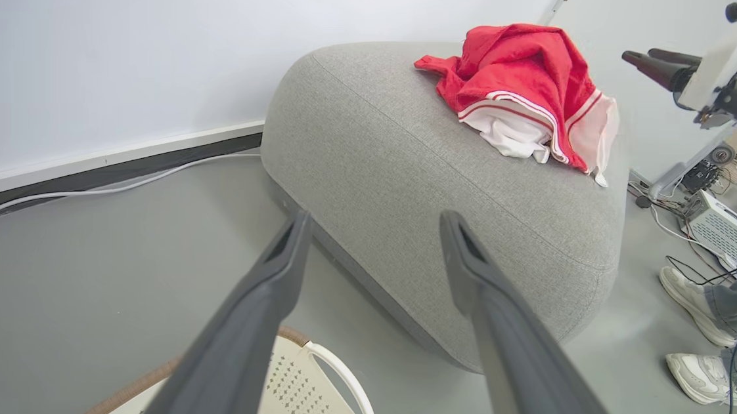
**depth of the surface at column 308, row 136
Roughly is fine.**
Along the camera's viewing axis, the surface at column 308, row 136 is 0.44 metres out.

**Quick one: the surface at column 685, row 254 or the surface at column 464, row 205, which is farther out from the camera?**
Comparing the surface at column 464, row 205 with the surface at column 685, row 254, the object at greater depth is the surface at column 685, row 254.

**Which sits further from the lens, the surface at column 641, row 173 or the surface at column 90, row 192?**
For the surface at column 90, row 192 versus the surface at column 641, row 173, the deeper object is the surface at column 641, row 173.

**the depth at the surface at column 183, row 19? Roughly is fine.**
Looking through the camera, the surface at column 183, row 19 is about 0.42 metres away.

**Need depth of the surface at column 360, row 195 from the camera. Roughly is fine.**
Seen from the camera, the surface at column 360, row 195 lies at a depth of 0.41 metres.

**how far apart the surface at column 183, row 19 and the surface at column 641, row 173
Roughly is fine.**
Going straight from the surface at column 183, row 19 to the surface at column 641, row 173 covers 1.56 metres.

